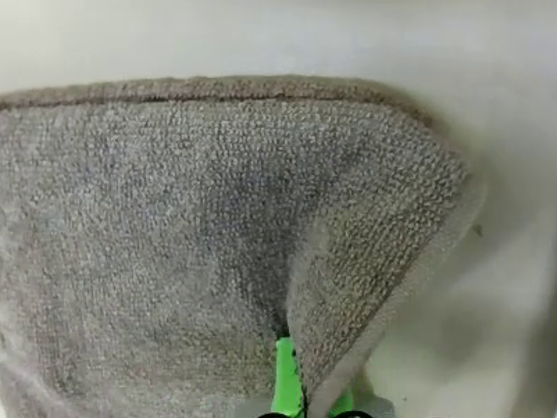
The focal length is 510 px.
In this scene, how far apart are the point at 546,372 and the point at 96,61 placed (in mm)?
173

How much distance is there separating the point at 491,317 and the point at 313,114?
0.082 meters

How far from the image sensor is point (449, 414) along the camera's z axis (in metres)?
0.158

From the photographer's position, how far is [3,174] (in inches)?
5.68

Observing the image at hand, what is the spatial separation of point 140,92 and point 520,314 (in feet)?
0.428

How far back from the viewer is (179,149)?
0.129 meters

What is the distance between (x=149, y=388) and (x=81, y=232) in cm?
5.9

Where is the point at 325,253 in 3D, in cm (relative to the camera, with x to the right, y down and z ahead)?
(1.2, 1.1, 12.5)

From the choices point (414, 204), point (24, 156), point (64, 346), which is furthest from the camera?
point (64, 346)

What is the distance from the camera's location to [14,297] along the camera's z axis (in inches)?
6.27

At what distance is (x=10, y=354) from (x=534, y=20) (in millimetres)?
208

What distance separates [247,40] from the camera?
0.131 m

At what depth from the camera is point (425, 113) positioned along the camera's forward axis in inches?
5.07

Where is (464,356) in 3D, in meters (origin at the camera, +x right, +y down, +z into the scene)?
(0.060, 0.046, 0.150)

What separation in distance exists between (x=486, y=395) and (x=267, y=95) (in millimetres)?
119

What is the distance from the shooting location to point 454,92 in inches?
4.97

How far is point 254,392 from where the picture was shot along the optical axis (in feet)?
0.502

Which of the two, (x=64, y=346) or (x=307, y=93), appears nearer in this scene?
(x=307, y=93)

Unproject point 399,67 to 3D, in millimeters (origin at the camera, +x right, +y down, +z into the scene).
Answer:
(32, -37, 127)

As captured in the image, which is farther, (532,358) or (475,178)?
(532,358)

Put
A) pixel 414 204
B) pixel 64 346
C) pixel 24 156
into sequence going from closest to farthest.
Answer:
pixel 414 204 < pixel 24 156 < pixel 64 346

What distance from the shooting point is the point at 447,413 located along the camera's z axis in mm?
158
